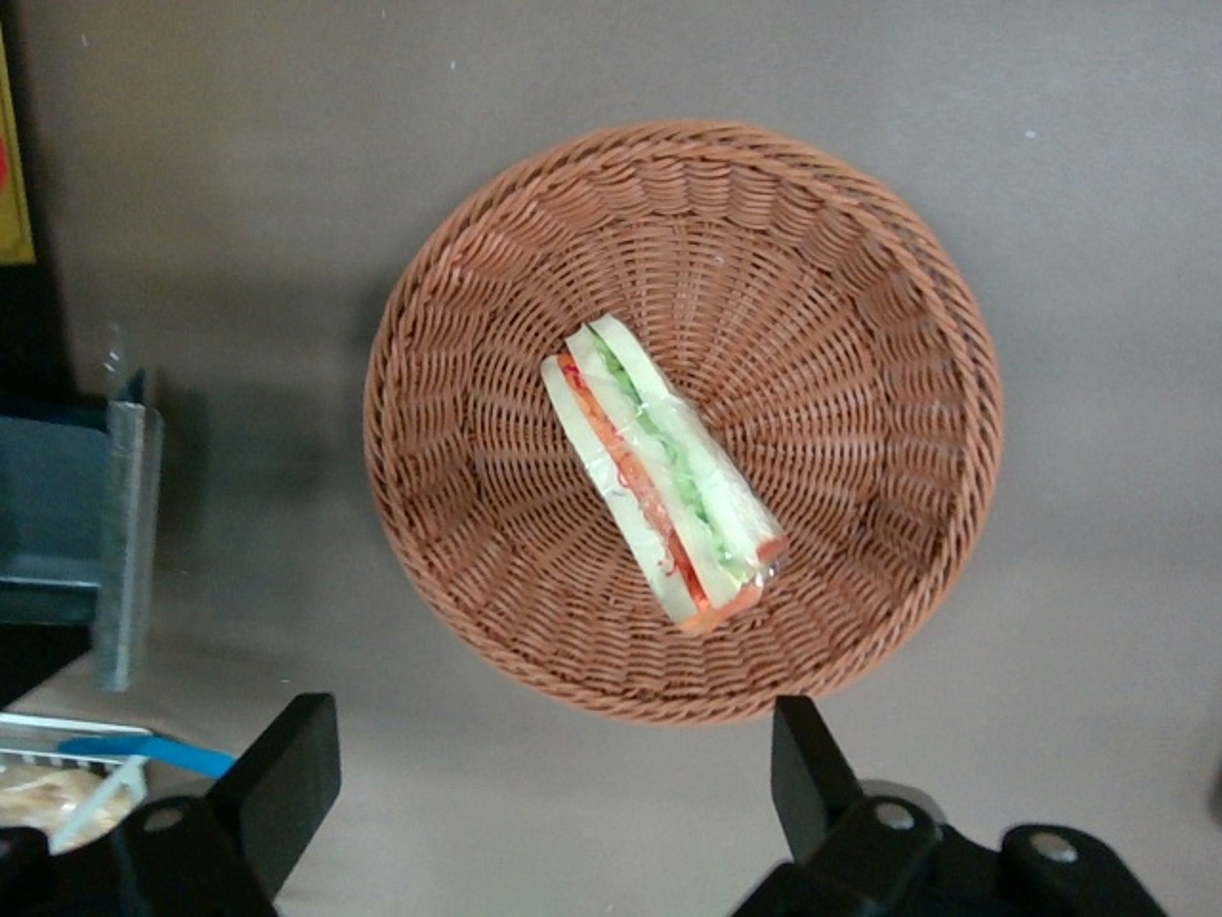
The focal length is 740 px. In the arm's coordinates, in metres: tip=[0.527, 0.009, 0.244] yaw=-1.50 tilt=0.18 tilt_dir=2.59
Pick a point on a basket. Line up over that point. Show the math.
Basket: pixel (879, 287)
Spot straight below the gripper: (625, 476)
Gap right in the image: about 0.109 m
Gap up in the image: about 0.075 m
Image right, in the arm's axes = (cos(yaw), sin(yaw)) = (cos(-1.50), sin(-1.50)) = (0.071, -0.997)
Image up, in the arm's axes = (-sin(yaw), cos(yaw)) = (0.997, 0.071)
Move = gap right * image right + gap up * image up = 0.109 * (0.071, -0.997) + 0.075 * (0.997, 0.071) = (0.083, -0.103) m
Target = tip + move = (0.527, 0.009) + (0.083, -0.103) = (0.610, -0.094) m
Length of the move = sqrt(0.083^2 + (-0.103)^2) = 0.132 m
Lined up before the move (within 0.02 m)? 0.132 >= 0.02, so no
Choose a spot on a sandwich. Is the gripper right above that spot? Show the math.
Sandwich: pixel (661, 474)
Spot straight below the gripper: (625, 476)
Gap right in the image: about 0.015 m
Gap up in the image: about 0.002 m
Image right, in the arm's axes = (cos(yaw), sin(yaw)) = (cos(-1.50), sin(-1.50)) = (0.071, -0.997)
Image up, in the arm's axes = (-sin(yaw), cos(yaw)) = (0.997, 0.071)
Move = gap right * image right + gap up * image up = 0.015 * (0.071, -0.997) + 0.002 * (0.997, 0.071) = (0.003, -0.015) m
Target = tip + move = (0.527, 0.009) + (0.003, -0.015) = (0.530, -0.006) m
Length of the move = sqrt(0.003^2 + (-0.015)^2) = 0.015 m
Lined up (within 0.02 m)? 0.015 < 0.02, so yes
